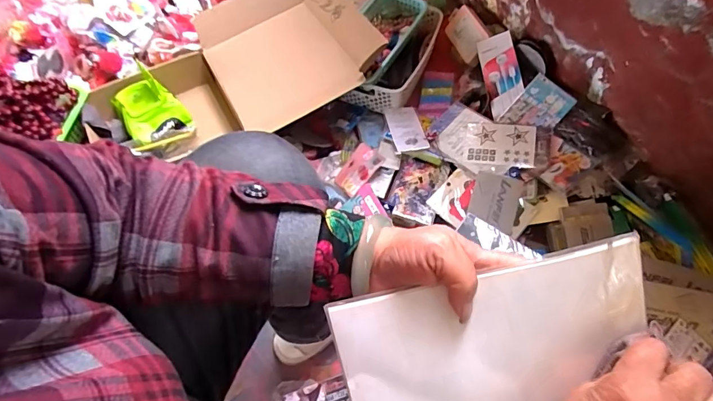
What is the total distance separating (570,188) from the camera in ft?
2.514

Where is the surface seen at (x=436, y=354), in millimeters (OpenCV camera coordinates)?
(59, 112, 306)

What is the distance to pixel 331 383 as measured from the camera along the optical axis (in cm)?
71.3

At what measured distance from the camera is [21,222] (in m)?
0.243

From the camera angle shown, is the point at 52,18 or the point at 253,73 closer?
the point at 253,73

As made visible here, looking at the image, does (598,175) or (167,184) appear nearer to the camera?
(167,184)

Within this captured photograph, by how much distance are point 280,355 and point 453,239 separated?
55.3cm

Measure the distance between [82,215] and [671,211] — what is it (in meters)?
0.805

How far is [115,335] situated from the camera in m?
0.294

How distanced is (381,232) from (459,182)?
21.80 inches

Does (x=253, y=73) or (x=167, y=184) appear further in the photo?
(x=253, y=73)

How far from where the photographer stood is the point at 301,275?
319 millimetres

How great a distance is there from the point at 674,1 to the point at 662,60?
97 mm

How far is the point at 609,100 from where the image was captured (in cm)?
80.7

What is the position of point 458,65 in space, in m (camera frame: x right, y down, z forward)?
(0.249, -0.322, 1.019)

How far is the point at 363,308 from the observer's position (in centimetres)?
31.8

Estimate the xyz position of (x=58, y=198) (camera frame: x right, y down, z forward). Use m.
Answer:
(-0.168, -0.001, 0.276)

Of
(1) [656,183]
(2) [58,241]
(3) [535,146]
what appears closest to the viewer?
(2) [58,241]

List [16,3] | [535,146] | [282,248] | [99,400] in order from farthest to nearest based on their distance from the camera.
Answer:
1. [16,3]
2. [535,146]
3. [282,248]
4. [99,400]

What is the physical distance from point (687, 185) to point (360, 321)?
75.4 cm

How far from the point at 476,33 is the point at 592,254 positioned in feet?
2.717

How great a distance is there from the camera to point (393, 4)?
3.388 ft

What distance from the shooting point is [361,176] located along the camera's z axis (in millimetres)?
844
